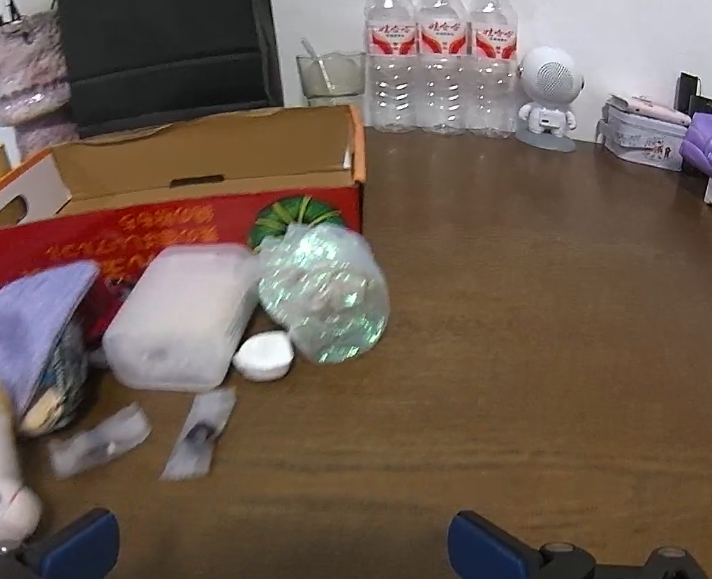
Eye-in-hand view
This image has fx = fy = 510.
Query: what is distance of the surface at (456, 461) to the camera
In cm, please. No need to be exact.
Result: About 22 cm.
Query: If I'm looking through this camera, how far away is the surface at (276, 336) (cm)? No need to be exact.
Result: About 27 cm.
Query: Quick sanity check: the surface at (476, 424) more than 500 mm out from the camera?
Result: No.
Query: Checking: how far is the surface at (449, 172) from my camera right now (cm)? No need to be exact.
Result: About 53 cm.
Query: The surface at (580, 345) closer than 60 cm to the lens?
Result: Yes.
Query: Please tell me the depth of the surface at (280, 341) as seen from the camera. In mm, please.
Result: About 270 mm.
